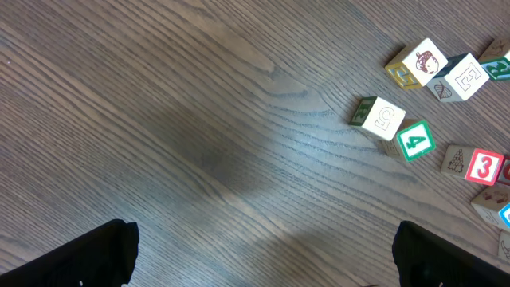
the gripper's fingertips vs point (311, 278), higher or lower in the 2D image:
higher
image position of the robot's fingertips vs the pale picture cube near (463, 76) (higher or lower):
lower
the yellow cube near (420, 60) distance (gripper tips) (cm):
21.9
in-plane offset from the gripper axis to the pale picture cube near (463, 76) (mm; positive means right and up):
(183, 26)
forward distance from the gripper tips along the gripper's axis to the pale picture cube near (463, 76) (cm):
15.8
